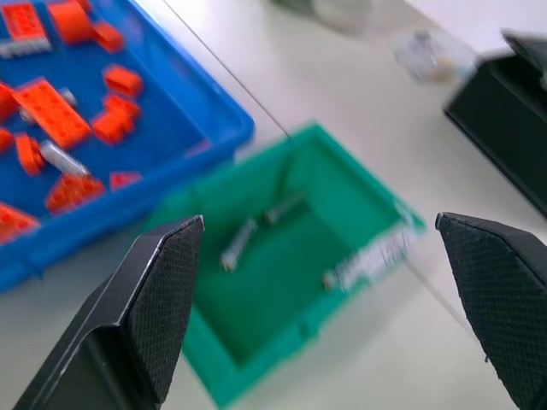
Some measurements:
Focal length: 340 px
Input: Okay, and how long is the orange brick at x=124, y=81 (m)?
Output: Approximately 0.038 meters
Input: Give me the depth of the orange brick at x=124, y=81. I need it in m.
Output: Approximately 0.325 meters
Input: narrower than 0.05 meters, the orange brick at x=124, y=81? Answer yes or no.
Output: Yes
